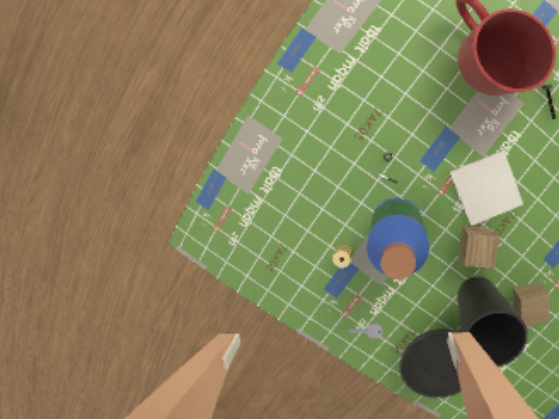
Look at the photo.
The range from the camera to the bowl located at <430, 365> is 49 centimeters.
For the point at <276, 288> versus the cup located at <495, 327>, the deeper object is the point at <276, 288>.
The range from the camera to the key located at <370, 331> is 50 centimeters.
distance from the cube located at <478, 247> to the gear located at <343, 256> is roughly 15 centimeters
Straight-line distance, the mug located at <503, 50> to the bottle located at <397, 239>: 25 centimeters.
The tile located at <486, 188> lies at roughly 42 centimeters from the camera.
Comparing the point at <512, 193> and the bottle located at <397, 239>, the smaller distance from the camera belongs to the bottle located at <397, 239>.
